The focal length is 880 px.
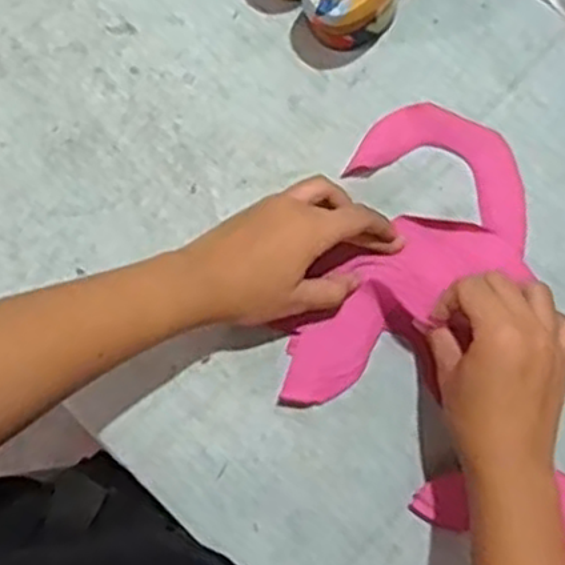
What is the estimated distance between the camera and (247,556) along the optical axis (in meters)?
0.537

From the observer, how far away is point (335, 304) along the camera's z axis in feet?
1.771

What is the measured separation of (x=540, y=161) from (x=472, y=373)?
185 mm

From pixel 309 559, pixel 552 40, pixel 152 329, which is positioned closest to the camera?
pixel 152 329

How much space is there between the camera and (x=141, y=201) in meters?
0.570

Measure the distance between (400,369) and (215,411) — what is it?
119 millimetres

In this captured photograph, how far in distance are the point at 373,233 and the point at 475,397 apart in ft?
0.392

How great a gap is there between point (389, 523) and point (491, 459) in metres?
0.114

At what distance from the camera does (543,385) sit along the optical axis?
1.575 feet

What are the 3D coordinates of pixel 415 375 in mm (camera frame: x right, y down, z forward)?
(84, 57, 563)

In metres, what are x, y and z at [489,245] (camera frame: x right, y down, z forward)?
(0.135, -0.025, 0.574)

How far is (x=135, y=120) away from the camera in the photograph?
578 mm

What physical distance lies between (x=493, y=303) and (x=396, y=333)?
0.095 m

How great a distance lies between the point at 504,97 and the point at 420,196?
0.094 metres

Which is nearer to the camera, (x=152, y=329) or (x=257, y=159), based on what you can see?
(x=152, y=329)

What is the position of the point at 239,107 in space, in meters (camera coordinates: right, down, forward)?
(-0.029, -0.118, 0.584)

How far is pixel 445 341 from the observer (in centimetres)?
52.1

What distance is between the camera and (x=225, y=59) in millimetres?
587

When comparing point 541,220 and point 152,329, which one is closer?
point 152,329

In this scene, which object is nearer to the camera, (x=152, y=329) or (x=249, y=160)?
(x=152, y=329)

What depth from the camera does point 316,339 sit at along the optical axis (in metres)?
0.560

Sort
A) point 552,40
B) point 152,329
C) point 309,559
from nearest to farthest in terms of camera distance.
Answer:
1. point 152,329
2. point 309,559
3. point 552,40

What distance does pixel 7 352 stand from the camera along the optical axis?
402 millimetres
